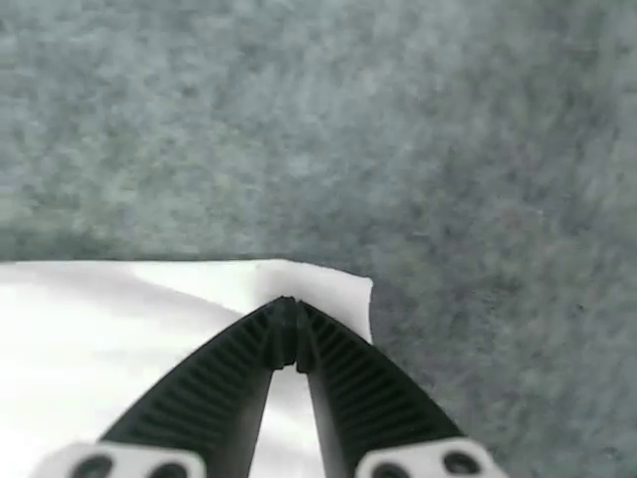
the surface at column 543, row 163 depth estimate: 12 cm
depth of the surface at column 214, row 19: 11 cm
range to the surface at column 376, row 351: 11 cm
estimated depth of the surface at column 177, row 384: 9 cm
